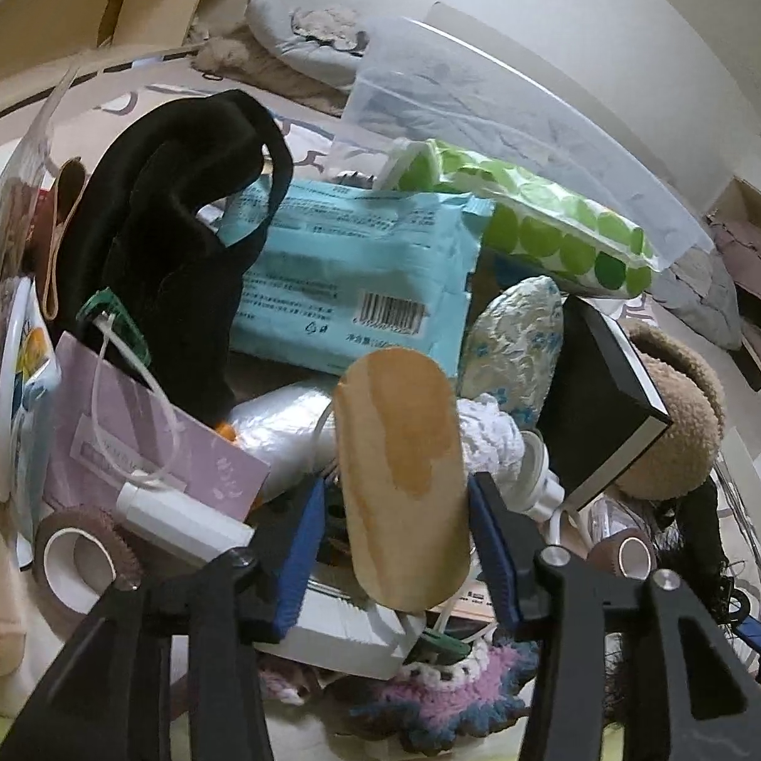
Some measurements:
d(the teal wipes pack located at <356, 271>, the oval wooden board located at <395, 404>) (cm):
6.9
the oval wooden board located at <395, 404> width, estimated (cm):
3.5
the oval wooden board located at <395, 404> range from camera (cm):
11.0
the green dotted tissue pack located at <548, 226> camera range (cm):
18.1
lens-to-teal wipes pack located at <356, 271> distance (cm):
15.3
